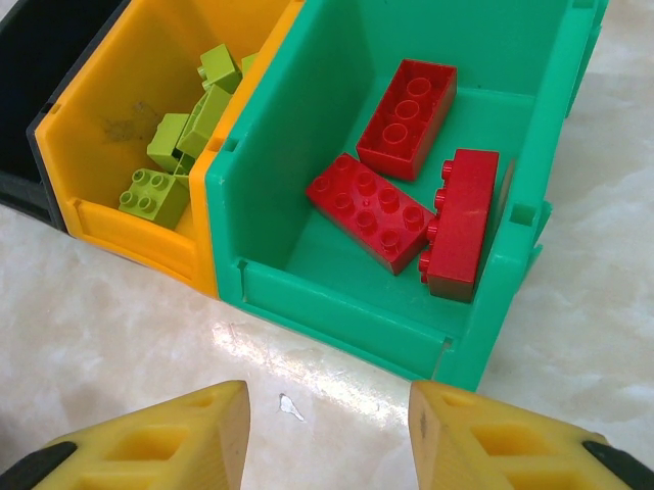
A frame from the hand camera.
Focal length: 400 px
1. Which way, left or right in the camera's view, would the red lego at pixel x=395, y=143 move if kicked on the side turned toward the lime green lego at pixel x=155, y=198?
right
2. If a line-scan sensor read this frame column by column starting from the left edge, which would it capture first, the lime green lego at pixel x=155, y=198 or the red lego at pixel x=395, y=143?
the lime green lego
